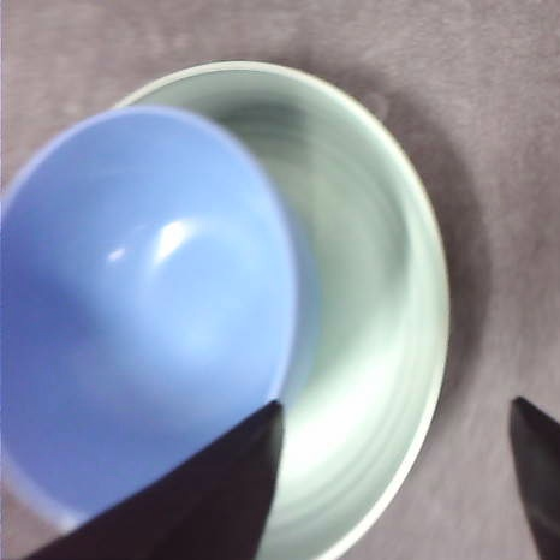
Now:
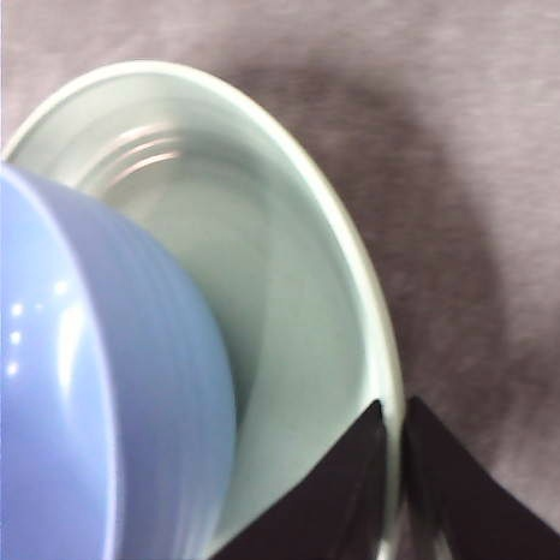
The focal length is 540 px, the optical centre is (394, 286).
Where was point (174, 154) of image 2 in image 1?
out of view
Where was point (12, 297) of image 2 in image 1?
out of view
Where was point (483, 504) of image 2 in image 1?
on the gripper
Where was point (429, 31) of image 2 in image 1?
[68, 110]
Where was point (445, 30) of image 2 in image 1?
[75, 109]
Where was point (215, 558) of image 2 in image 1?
on the gripper
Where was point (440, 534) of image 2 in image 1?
on the gripper
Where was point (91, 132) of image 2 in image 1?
out of view
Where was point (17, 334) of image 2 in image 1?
out of view
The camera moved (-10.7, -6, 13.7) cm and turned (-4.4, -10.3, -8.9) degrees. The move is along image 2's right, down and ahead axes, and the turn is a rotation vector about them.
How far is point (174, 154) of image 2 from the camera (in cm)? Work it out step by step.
In image 1: out of view, so can't triangulate
Depth ≈ 18.5 cm
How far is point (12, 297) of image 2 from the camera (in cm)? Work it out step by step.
In image 1: out of view, so can't triangulate
Depth ≈ 17.7 cm
